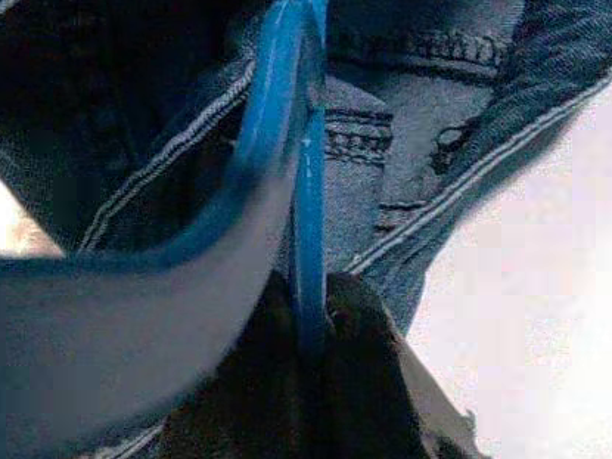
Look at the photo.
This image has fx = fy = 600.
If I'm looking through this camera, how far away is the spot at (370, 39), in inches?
Approximately 8.4 in.
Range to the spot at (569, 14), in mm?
194 mm, roughly.
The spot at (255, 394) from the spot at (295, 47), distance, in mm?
Best guess: 41 mm.
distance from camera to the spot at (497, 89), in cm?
Roughly 19.8 cm from the viewpoint.
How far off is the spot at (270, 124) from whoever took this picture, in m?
I'd estimate 0.065 m.
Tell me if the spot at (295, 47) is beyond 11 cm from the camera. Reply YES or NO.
NO.
